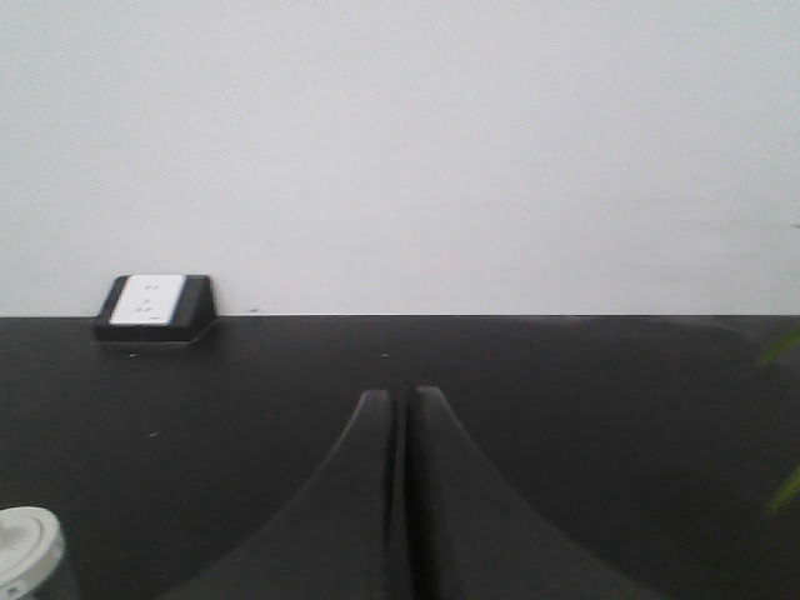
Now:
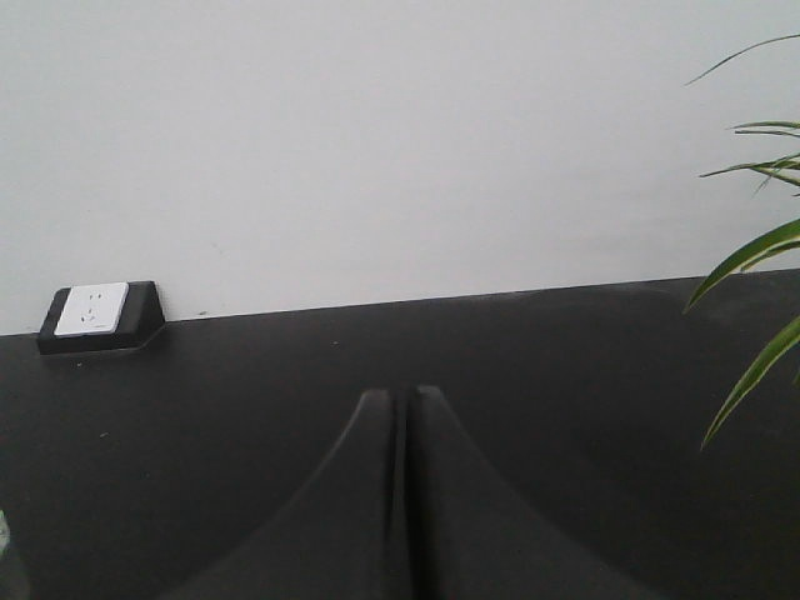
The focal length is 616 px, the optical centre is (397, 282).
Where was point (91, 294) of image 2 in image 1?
[149, 284]
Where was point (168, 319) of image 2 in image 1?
[219, 314]
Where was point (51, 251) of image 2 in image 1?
[113, 239]
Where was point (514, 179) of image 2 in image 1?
[580, 199]
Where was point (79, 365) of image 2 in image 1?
[132, 355]
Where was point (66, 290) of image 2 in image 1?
[124, 278]
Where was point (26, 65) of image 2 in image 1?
[101, 56]
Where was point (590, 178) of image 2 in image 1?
[661, 204]
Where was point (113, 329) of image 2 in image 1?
[167, 321]
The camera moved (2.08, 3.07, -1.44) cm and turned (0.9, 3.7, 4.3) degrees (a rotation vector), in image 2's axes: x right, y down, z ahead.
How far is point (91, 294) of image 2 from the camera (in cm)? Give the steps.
Match in image 1: (149, 284)
Lens distortion: small
Corrected for the turn = (149, 284) rotated by (-0.9, -3.7, -4.3) degrees = (103, 315)
Disparity in y = 315 - 294 = 21 px
Pixels from centre = 315 - 282 = 33 px
Depth = (focal length * move down - pixels from centre * move ahead) / disparity = (616 * 3.07 - 33 * (-1.44)) / 21 = (1891.12 - (-47.52)) / 21 = 1938.64 / 21 = 92.3 cm
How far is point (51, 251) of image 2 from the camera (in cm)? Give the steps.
Match in image 1: (113, 239)
Lens distortion: small
Corrected for the turn = (113, 239) rotated by (-0.9, -3.7, -4.3) degrees = (61, 271)
Disparity in y = 271 - 251 = 20 px
Pixels from centre = 271 - 282 = -11 px
Depth = (focal length * move down - pixels from centre * move ahead) / disparity = (616 * 3.07 - (-11) * (-1.44)) / 20 = (1891.12 - 15.84) / 20 = 1875.28 / 20 = 93.8 cm
